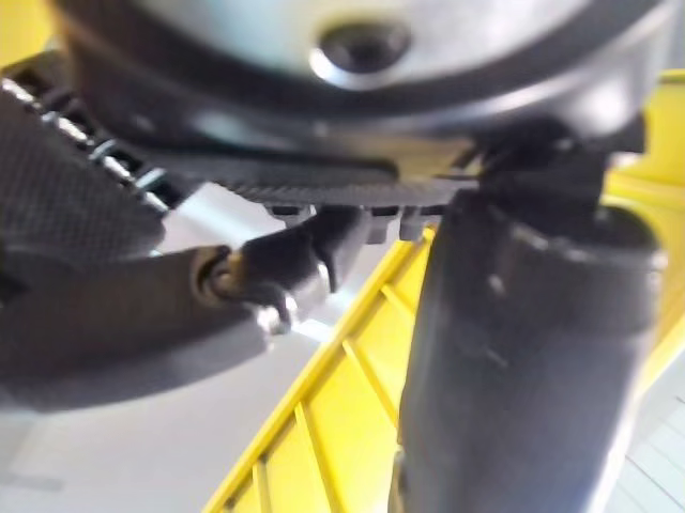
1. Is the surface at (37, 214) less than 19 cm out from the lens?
Yep.
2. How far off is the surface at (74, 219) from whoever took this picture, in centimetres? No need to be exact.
10
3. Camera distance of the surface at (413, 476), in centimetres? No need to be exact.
7
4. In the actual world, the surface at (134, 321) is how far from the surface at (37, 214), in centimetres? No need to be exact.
5
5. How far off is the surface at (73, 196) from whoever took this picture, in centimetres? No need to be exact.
10
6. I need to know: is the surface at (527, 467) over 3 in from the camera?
Nope.
